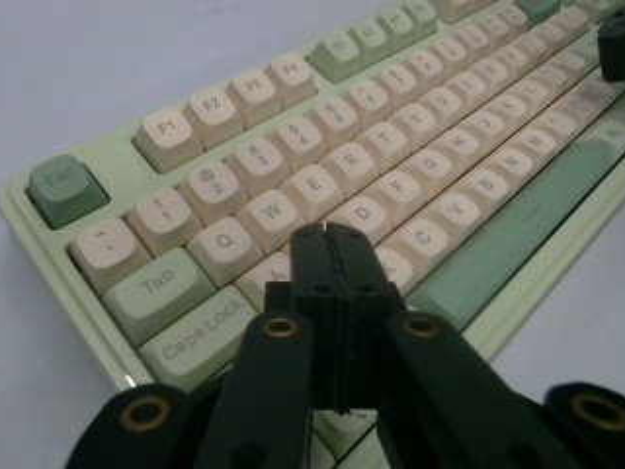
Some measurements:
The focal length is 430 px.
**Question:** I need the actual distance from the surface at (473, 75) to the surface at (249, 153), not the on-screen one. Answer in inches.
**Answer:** 4.6

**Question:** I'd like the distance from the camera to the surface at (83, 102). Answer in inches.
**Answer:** 7.7

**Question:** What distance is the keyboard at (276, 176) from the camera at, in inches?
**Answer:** 5.7

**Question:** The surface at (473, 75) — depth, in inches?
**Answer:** 7.7

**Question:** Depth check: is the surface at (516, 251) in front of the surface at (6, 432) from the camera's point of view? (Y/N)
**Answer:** N

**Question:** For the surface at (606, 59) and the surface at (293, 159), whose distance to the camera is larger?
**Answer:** surface at (606, 59)

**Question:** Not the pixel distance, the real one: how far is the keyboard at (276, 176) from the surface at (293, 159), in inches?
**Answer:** 0.4

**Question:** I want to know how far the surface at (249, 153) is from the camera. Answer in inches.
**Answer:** 5.7

